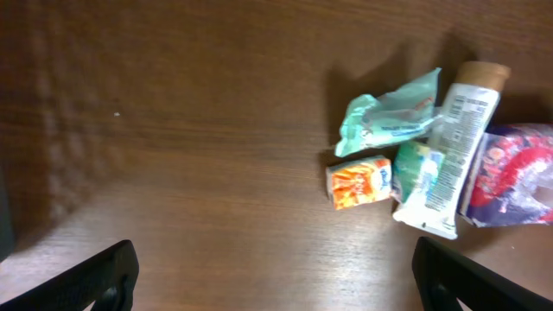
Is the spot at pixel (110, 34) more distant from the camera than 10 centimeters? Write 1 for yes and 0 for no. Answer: 1
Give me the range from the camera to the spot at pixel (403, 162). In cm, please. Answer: Approx. 33.3 centimeters
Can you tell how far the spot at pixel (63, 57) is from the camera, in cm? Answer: Approx. 28.2 centimeters
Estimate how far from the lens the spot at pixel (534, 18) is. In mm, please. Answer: Approx. 334 millimeters
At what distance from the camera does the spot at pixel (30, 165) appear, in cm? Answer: Approx. 30.7 centimeters
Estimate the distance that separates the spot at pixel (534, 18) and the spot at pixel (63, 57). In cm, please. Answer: Approx. 53.2 centimeters
